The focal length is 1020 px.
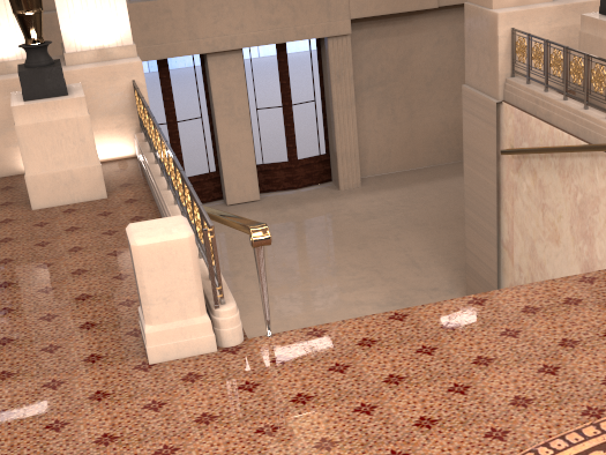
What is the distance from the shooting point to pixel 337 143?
1885cm

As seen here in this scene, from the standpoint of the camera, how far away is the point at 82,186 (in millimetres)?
9778

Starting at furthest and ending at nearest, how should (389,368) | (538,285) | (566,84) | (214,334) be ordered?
(566,84) → (538,285) → (214,334) → (389,368)

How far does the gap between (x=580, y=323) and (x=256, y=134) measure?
1300 cm

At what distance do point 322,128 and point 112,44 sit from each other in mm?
8508

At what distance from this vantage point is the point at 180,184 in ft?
25.6

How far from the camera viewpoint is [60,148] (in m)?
9.64

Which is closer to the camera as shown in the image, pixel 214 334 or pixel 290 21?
pixel 214 334

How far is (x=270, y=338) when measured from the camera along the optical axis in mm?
6641

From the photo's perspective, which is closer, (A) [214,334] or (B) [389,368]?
(B) [389,368]

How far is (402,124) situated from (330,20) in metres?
2.63

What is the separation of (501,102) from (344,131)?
276 inches

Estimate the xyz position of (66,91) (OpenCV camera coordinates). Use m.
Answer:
(-2.15, -1.21, 9.63)

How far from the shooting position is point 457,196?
59.8ft

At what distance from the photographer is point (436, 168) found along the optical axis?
1993 cm

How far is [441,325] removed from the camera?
6.59 meters

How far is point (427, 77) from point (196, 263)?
13.8 metres

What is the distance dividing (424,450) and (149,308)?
2078 mm

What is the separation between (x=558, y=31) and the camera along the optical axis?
11.9 meters

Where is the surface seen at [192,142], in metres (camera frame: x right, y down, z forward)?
(-1.97, -1.48, 18.67)

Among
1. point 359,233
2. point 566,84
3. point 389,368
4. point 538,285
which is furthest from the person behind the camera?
point 359,233

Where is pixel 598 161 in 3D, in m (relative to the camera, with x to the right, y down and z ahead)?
(2.85, -0.63, 9.92)
